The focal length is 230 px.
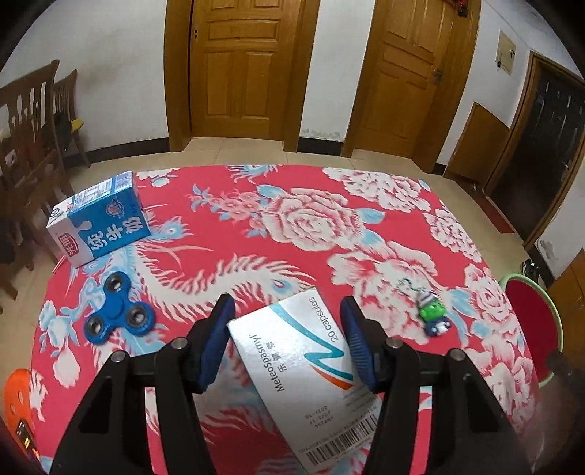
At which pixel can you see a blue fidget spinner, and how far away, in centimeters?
(117, 311), 13.6 centimeters

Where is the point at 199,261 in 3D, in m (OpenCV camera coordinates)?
(-0.083, 0.018, 0.194)

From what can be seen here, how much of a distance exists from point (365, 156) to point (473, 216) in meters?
1.092

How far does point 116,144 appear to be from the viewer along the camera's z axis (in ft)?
4.313

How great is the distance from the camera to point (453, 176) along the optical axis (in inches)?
71.70

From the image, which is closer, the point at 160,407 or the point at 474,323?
the point at 160,407

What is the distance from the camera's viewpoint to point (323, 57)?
1088 millimetres

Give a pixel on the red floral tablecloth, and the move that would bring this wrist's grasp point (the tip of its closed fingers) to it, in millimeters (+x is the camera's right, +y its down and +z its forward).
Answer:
(255, 227), offset (-35, -50, 102)

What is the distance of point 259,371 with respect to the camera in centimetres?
8.9

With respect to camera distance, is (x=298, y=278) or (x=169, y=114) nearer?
(x=298, y=278)

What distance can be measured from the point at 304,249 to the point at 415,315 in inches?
4.95

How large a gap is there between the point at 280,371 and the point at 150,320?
4.55 inches

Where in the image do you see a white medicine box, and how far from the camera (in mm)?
(303, 380), 88 mm

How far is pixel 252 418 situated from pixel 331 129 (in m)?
1.724

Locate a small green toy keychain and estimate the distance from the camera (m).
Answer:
(433, 314), 0.162 m

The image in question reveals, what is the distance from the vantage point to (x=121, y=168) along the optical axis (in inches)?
51.24

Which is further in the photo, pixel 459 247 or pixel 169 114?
pixel 169 114

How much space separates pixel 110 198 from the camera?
0.153 metres

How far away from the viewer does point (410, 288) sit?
0.649 feet

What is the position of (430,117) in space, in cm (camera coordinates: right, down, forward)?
(132.1, -116.5, 157.0)

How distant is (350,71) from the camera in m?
1.164
